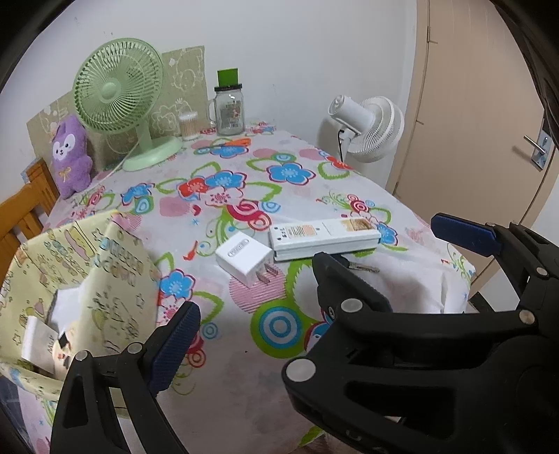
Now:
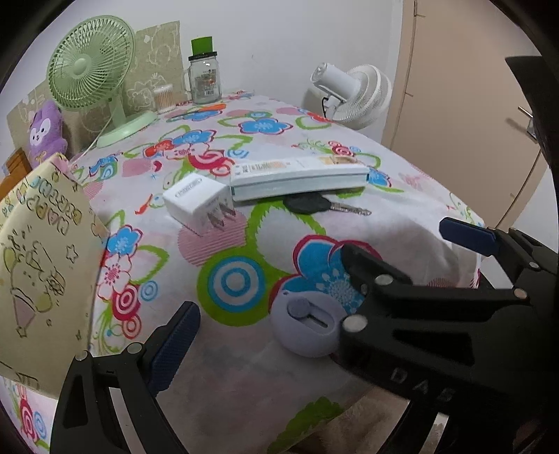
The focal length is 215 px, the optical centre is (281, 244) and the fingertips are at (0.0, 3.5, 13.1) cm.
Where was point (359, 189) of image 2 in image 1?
[371, 249]
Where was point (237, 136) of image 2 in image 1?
[267, 184]
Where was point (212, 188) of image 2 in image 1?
[259, 251]
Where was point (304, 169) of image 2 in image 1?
[331, 237]
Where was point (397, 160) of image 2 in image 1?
[405, 212]
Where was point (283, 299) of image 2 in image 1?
[315, 340]
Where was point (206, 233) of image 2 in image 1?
[253, 285]
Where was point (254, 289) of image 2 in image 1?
[294, 332]
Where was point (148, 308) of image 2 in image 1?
[211, 345]
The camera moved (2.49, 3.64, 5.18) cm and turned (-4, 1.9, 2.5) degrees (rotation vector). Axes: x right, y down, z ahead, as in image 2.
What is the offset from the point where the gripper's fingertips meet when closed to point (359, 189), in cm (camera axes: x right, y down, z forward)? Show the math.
Same point in image 1: (371, 249)
Lens distortion: too large to triangulate
Depth ~ 19.4 cm
Right of the camera ~ 7.5 cm
Down from the camera ~ -5.3 cm
Offset = (right, down, depth) - fingertips = (7.5, -5.3, 19.4) - (0.0, 3.5, 13.1) = (7.5, -8.8, 6.3) cm
Would the fingertips close on that exact spot? no
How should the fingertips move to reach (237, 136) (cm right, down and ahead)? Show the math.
Same point in image 1: (267, 184)
Lens distortion: too large to triangulate
Depth ~ 27.3 cm
Right of the camera ~ -6.2 cm
Down from the camera ~ -15.3 cm
Offset = (right, down, depth) - fingertips = (-6.2, -15.3, 27.3) - (0.0, 3.5, 13.1) = (-6.2, -18.8, 14.2) cm
Would the fingertips close on that exact spot? no
